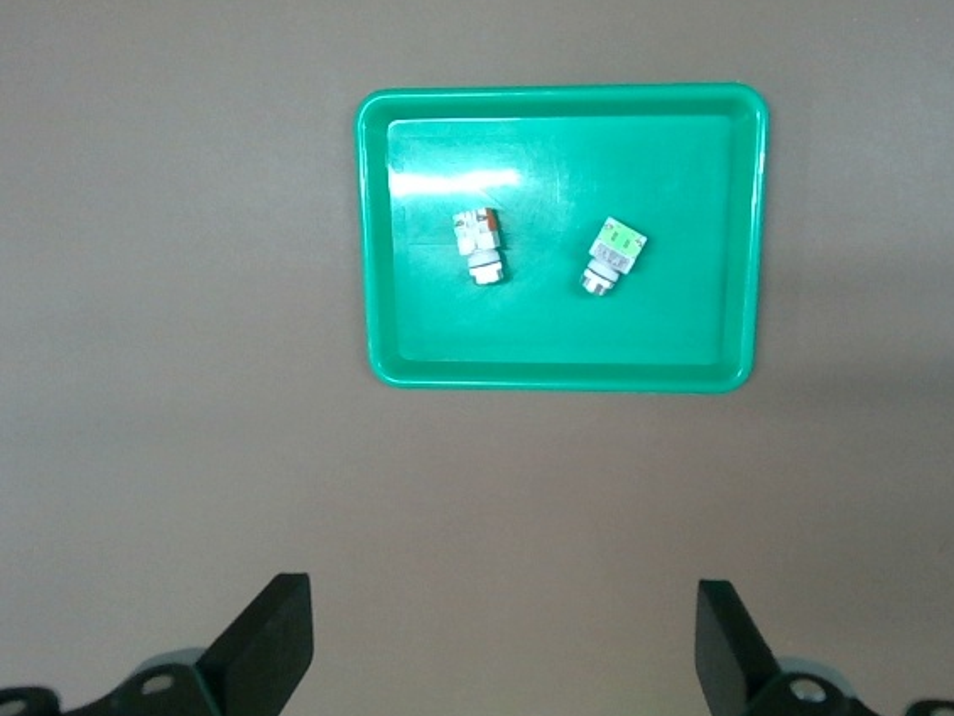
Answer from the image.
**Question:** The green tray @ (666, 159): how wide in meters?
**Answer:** 0.335 metres

